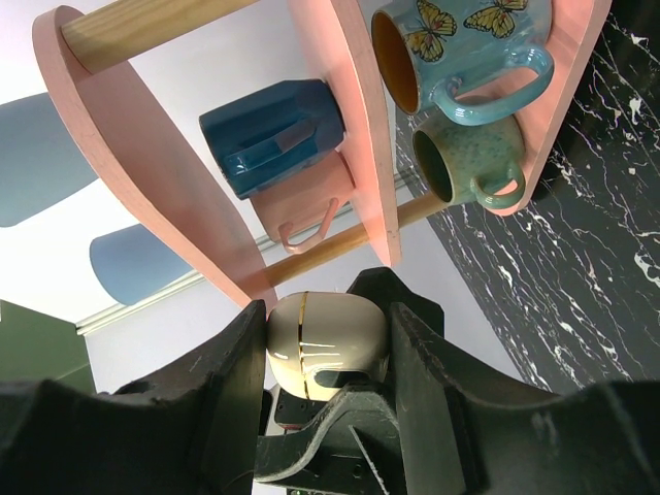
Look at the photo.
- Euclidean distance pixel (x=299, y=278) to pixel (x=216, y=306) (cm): 21.8
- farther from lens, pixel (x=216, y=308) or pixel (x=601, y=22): pixel (x=216, y=308)
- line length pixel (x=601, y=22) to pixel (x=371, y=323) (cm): 28.9
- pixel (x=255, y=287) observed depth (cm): 44.7
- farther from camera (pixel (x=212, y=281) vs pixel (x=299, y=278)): pixel (x=299, y=278)
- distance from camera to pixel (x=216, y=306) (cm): 100.0
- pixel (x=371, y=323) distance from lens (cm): 13.2
